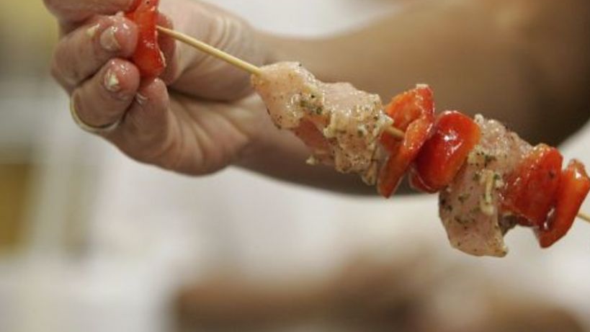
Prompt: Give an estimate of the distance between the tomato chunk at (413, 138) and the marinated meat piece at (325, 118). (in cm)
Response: approx. 3.7 centimetres

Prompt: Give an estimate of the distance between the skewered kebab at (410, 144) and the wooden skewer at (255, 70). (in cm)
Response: approx. 6.9 centimetres

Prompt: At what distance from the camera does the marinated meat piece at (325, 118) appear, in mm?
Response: approx. 664 millimetres

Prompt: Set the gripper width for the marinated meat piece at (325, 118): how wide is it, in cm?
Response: approx. 3.5 centimetres

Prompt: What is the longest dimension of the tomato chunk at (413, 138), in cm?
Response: approx. 4.8 centimetres

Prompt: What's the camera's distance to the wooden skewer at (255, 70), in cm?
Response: approx. 66.2 centimetres

